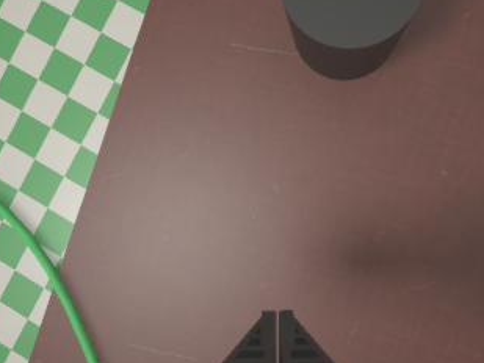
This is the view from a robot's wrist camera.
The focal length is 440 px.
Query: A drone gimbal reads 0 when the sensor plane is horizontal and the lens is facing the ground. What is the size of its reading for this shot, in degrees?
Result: 12 deg
